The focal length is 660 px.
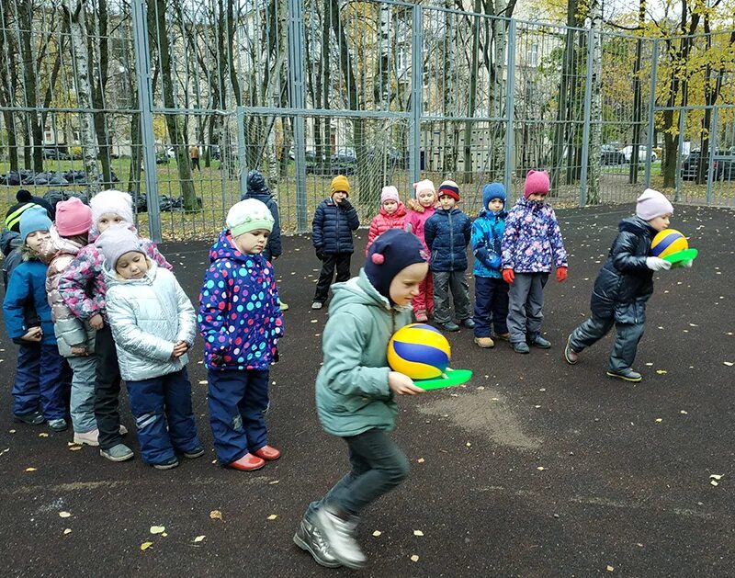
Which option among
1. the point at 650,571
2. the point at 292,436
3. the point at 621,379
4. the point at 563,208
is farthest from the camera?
the point at 563,208

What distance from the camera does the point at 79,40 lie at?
1310cm

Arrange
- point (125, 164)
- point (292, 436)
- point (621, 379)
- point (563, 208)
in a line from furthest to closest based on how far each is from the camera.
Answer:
point (563, 208), point (125, 164), point (621, 379), point (292, 436)

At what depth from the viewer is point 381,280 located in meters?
3.02

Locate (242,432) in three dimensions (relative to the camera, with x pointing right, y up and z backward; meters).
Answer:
(-0.83, -0.95, -4.38)

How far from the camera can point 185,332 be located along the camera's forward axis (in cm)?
427

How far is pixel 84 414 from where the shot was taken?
4.73 metres

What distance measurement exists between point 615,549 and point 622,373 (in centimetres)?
272

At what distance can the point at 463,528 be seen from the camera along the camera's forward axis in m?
3.63

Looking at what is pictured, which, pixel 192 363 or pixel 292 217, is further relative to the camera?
pixel 292 217

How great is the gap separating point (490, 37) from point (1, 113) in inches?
560

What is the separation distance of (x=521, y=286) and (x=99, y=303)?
404 centimetres

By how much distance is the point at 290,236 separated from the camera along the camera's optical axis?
14727 millimetres

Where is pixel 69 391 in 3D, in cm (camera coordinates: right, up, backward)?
(-233, -80, -516)

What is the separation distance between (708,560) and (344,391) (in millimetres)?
2076

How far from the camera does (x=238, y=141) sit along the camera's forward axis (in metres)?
13.5

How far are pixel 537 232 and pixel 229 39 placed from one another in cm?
1057

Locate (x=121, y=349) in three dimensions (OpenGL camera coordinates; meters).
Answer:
(-1.56, -0.38, -4.18)

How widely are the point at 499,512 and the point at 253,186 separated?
5449 mm

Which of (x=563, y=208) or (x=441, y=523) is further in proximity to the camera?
(x=563, y=208)

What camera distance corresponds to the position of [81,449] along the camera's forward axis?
4.67 metres

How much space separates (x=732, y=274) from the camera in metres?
10.4

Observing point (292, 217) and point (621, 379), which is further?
point (292, 217)
